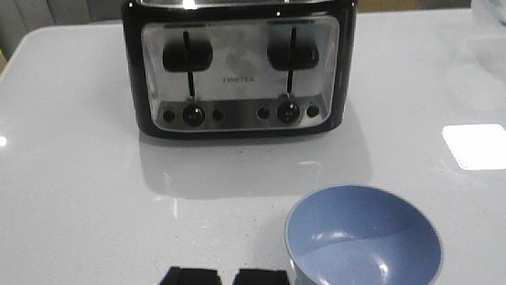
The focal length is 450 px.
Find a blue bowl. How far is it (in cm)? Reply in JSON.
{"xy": [359, 242], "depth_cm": 45.3}
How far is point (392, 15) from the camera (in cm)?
81.9
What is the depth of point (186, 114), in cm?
54.4
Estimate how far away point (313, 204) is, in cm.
43.7
